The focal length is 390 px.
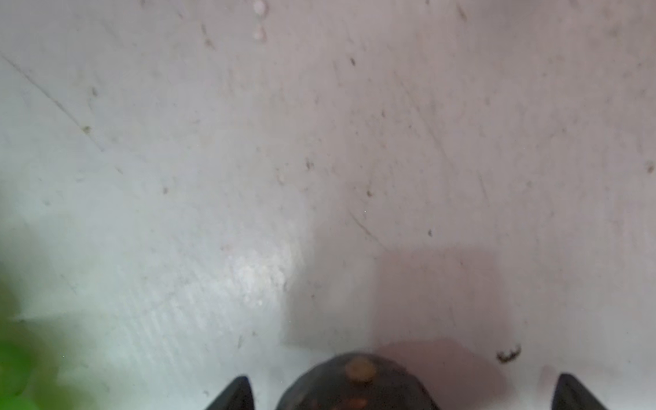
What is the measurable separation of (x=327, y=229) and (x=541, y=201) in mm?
54

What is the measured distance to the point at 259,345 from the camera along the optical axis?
11.9 centimetres

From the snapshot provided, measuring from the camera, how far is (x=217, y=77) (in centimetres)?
9.6

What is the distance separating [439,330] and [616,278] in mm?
48

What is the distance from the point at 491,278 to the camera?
9.7cm

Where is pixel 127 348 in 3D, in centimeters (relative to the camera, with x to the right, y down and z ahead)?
(-5.5, 3.8, 12.7)

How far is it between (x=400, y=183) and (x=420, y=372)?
52 mm

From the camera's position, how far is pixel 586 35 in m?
0.075

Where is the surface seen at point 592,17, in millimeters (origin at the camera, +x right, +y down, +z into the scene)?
(58, -39, 74)

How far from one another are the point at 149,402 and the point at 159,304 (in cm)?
3.3

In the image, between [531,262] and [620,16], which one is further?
[531,262]

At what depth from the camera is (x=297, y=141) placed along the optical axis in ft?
0.318

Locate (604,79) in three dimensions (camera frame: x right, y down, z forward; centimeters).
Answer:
(6.2, -2.7, 7.7)

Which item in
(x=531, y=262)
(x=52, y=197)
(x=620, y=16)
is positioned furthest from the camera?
(x=52, y=197)

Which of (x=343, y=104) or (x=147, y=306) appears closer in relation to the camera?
(x=343, y=104)

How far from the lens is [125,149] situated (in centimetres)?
10.6

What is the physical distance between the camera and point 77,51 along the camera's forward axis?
0.101 meters

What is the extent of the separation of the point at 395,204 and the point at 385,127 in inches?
0.72

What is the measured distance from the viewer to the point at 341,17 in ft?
0.282

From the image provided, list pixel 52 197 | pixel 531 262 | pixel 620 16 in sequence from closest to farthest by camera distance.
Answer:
pixel 620 16 < pixel 531 262 < pixel 52 197

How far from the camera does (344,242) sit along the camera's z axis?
0.103 m

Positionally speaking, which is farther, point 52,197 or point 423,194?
point 52,197

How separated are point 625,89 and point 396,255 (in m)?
0.066
